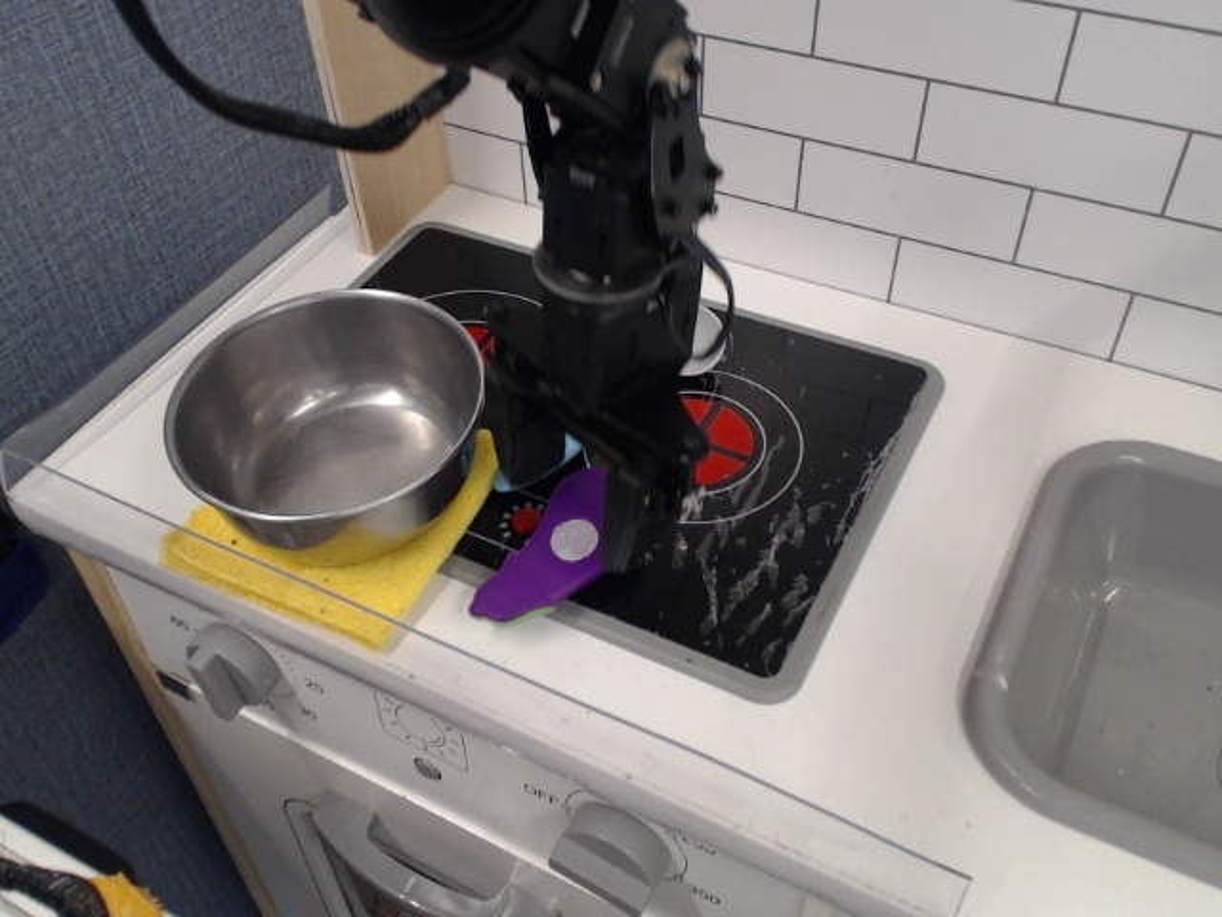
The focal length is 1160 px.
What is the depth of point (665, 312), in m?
0.370
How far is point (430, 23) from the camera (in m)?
0.237
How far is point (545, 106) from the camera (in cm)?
33.1
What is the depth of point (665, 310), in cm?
36.9
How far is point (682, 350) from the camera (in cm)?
38.9
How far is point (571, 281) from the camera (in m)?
0.342
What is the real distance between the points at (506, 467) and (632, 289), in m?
0.110
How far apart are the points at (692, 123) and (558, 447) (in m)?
0.154
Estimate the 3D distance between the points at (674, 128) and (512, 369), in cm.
12.0
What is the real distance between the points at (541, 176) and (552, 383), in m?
0.068
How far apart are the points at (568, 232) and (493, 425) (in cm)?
10.0
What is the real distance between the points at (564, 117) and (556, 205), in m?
0.028
